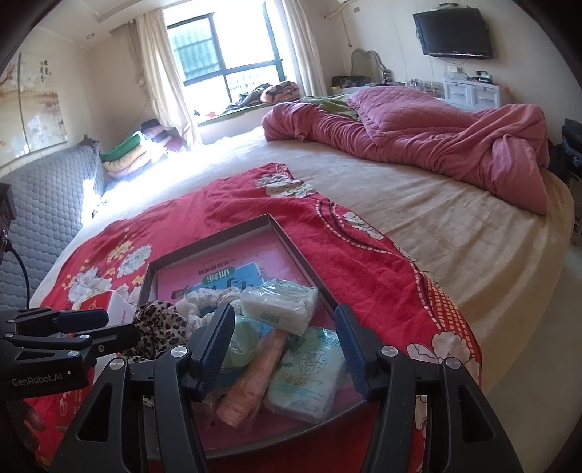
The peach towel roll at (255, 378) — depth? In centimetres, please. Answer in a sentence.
The range from the camera to the peach towel roll at (255, 378) is 15.0 cm.
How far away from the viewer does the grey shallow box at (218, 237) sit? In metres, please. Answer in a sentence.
The camera is separated from the grey shallow box at (218, 237) by 0.357 m.
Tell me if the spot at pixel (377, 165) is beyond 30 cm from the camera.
Yes.
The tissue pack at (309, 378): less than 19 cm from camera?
Yes.
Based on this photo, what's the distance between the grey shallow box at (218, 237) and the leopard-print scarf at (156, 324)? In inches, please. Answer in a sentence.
The distance separating the grey shallow box at (218, 237) and the leopard-print scarf at (156, 324) is roughly 8.1 in.
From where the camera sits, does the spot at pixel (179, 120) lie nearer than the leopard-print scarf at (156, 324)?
No.
